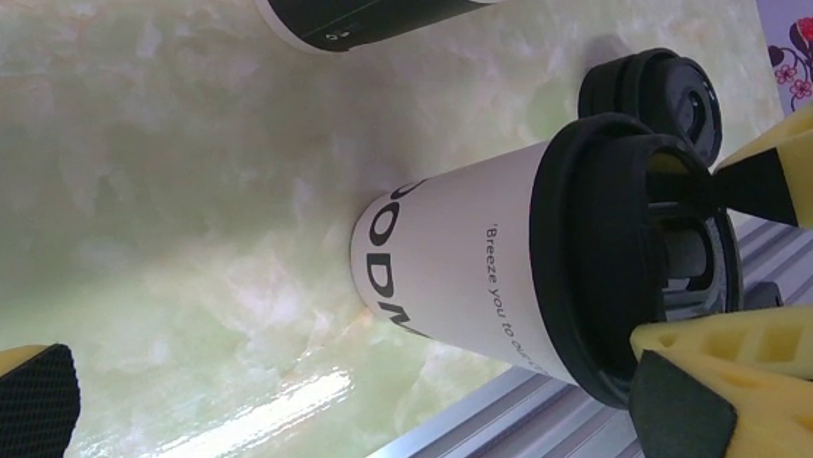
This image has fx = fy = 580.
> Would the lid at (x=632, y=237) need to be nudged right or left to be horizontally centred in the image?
left
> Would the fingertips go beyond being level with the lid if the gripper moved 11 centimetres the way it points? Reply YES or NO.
YES
